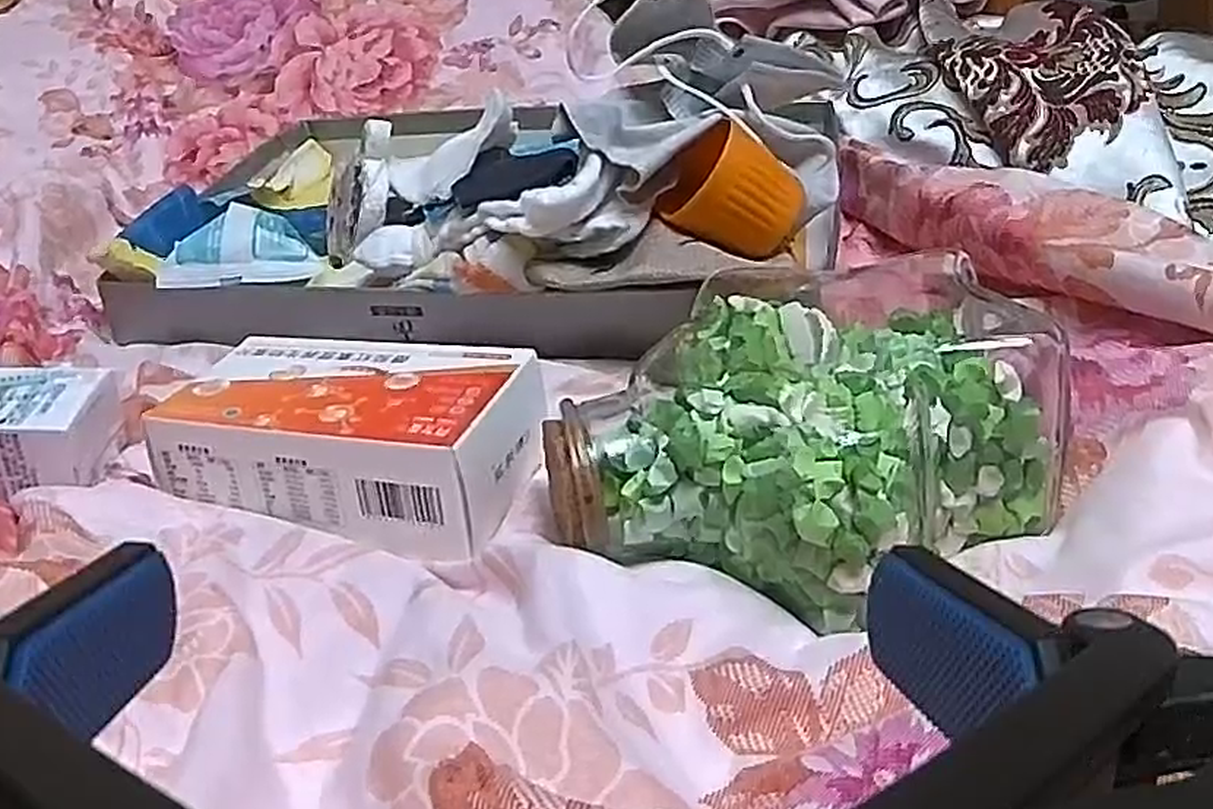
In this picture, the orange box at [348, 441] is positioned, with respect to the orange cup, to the left.
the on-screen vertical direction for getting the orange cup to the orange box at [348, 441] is down
